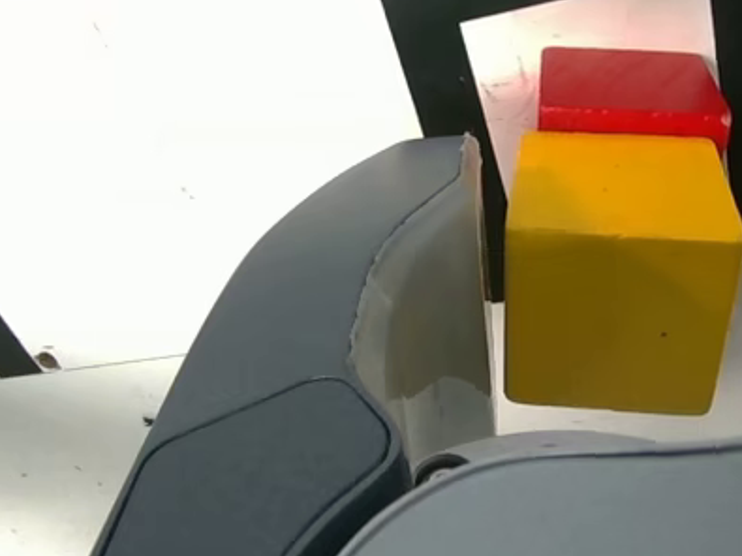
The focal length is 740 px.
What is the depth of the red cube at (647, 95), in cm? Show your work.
True size: about 4.0 cm
Edge pixels: (542, 83), (725, 104)
Apparent size = sqrt((725 - 542)^2 + (104 - 83)^2) = 184 px
Depth = focal length * true size / apparent size = 740 * 4.0 / 184 = 16.1 cm
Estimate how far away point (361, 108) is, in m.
0.202
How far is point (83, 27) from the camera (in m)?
0.199
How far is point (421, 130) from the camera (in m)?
0.204
